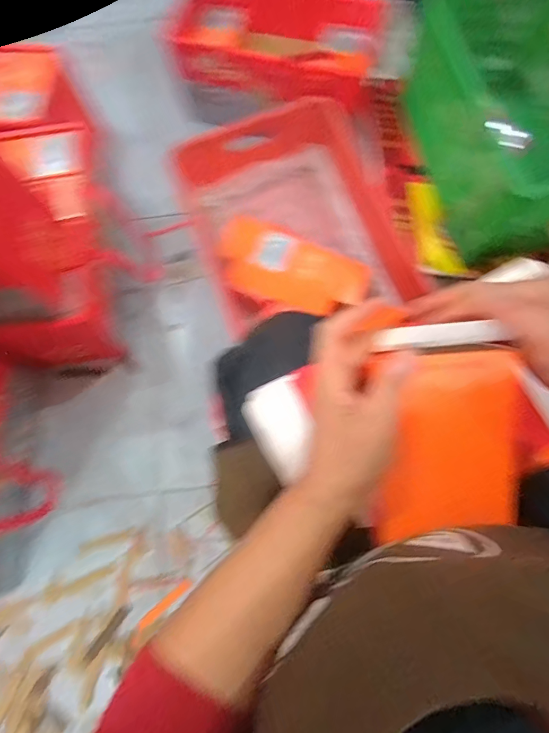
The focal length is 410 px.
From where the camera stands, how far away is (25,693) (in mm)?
720

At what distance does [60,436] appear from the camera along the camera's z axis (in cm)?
76.6

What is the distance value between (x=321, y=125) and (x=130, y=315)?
0.550 metres

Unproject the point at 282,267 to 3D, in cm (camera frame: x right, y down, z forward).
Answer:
(1.7, -19.6, 80.2)

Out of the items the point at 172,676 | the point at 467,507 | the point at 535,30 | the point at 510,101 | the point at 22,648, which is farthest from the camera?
the point at 510,101

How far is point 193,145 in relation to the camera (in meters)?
0.850

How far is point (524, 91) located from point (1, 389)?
126.0cm

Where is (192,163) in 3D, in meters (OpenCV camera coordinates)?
(-0.173, -0.430, 0.862)

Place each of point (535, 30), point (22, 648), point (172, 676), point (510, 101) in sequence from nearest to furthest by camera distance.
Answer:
point (172, 676), point (22, 648), point (535, 30), point (510, 101)

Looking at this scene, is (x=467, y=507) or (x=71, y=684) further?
(x=71, y=684)

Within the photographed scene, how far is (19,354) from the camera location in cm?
71.8

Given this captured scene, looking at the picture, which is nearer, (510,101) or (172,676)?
(172,676)

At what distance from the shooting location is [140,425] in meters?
0.827

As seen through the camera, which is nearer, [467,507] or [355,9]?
[467,507]

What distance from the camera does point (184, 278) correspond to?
35.91 inches

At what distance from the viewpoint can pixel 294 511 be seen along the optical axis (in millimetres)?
274

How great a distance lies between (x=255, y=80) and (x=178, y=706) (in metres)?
1.034

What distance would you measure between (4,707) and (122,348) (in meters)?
0.635

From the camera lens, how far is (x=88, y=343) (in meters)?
0.790

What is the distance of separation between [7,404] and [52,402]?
77mm

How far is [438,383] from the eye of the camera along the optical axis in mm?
286

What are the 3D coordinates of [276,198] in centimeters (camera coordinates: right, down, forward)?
(0.4, -37.7, 91.1)

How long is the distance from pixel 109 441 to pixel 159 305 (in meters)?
0.295
